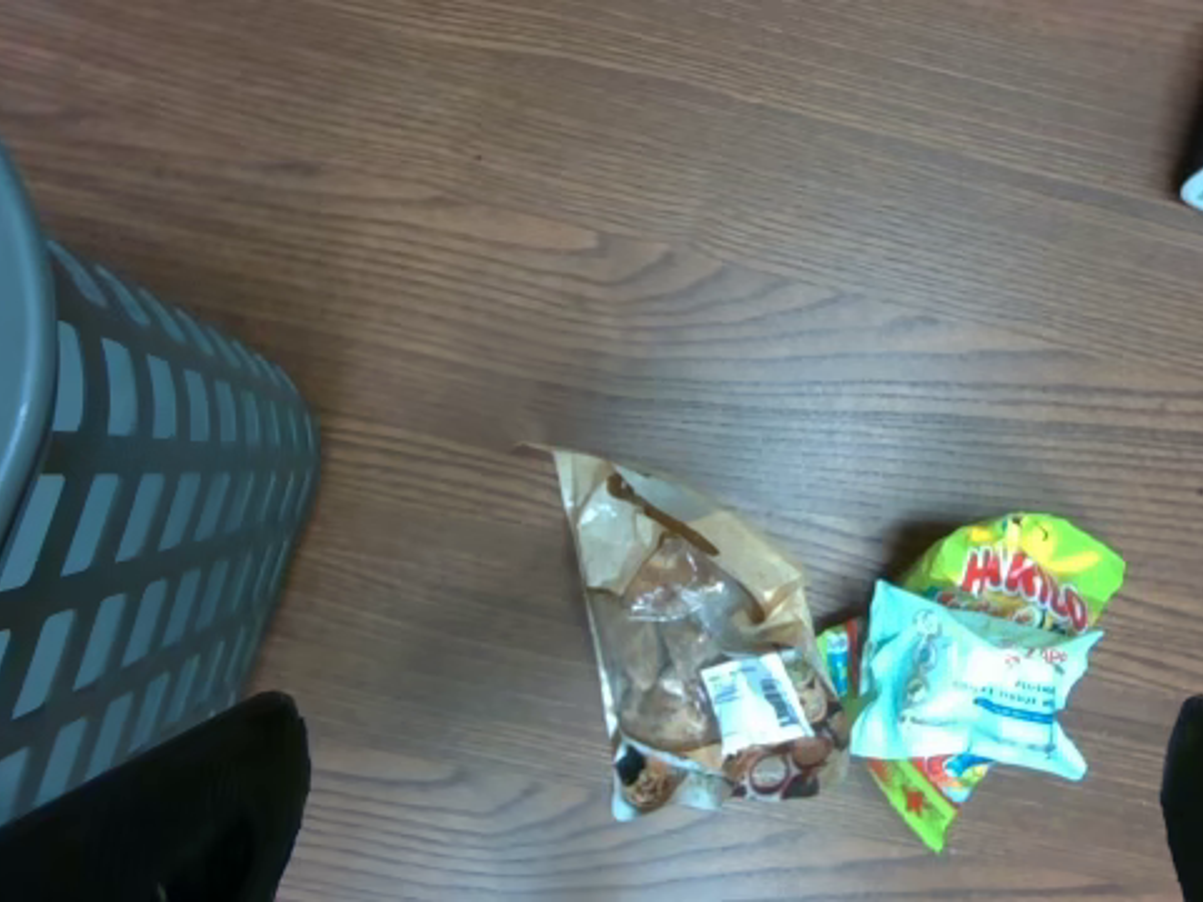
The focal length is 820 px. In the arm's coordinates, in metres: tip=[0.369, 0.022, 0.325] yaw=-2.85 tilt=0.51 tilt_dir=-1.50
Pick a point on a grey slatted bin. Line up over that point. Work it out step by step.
Grey slatted bin: pixel (116, 434)
Going straight down, the gripper lands at: (648, 548)
Error right in the image: about -0.136 m
Error up in the image: about 0.041 m
Image right, in the arm's axes = (cos(yaw), sin(yaw)) = (cos(-2.85), sin(-2.85)) = (-0.958, -0.287)
Image up, in the arm's axes = (-sin(yaw), cos(yaw)) = (0.287, -0.958)
Move = error right * image right + error up * image up = -0.136 * (-0.958, -0.287) + 0.041 * (0.287, -0.958) = (0.142, 0.000) m
New position = tip + move = (0.369, 0.022) + (0.142, 0.000) = (0.511, 0.022) m
Length of the move = sqrt(0.142^2 + 0.000^2) = 0.142 m
Lined up to begin with (within 0.02 m)? 0.142 >= 0.02, so no
